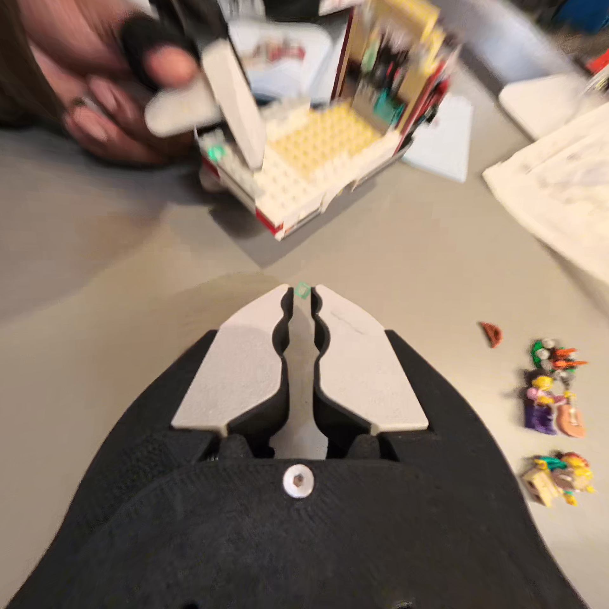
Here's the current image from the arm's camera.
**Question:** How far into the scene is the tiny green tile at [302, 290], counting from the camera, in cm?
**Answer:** Maybe 19.8 cm.

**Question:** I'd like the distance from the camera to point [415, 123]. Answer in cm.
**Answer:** It's roughly 18.1 cm from the lens.

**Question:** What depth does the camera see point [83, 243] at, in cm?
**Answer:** Depth: 18.8 cm.

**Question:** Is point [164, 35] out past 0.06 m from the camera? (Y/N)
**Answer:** Y

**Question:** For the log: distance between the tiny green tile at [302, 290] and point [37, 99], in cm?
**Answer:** Just about 22.1 cm.

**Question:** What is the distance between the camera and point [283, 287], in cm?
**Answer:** 12.2 cm or so.

